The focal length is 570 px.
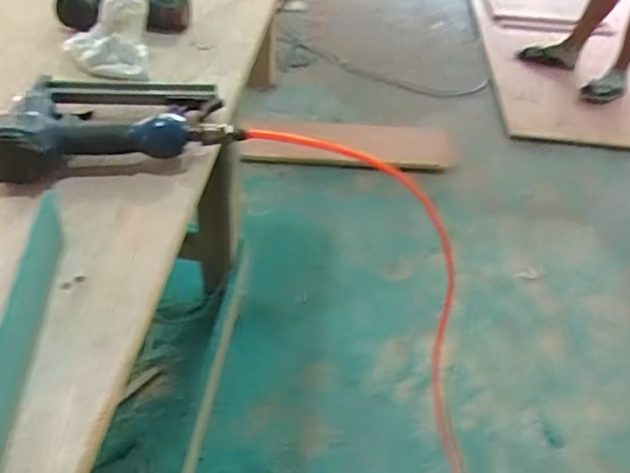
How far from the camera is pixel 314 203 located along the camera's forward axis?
1703 millimetres

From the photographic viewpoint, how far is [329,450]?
1218mm

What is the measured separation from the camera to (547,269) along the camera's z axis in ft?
5.325

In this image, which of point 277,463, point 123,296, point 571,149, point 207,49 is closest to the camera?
point 123,296

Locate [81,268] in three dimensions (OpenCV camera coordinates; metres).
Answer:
(-0.203, 0.028, 0.483)

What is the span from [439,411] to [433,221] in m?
0.638

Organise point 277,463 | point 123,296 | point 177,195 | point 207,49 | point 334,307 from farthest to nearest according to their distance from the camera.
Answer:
point 334,307, point 277,463, point 207,49, point 177,195, point 123,296

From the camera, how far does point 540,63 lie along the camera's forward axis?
7.728ft

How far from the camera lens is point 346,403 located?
1.298 m

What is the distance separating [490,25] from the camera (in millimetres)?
2414

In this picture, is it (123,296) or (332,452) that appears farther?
(332,452)

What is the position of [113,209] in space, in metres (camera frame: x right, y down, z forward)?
(-0.196, -0.027, 0.543)

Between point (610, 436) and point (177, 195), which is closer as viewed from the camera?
point (177, 195)

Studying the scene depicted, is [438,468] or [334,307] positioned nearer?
[438,468]

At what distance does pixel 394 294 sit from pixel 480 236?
33.5 centimetres

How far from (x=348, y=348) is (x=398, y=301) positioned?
0.670 feet

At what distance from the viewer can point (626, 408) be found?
137.4cm

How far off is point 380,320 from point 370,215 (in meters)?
0.338

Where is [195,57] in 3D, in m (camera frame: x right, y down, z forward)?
(-0.173, -0.257, 0.809)

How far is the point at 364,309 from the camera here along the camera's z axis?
5.109ft

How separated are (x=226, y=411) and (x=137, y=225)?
87.0cm

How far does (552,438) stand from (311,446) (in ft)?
1.744

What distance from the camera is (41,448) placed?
1.220 ft
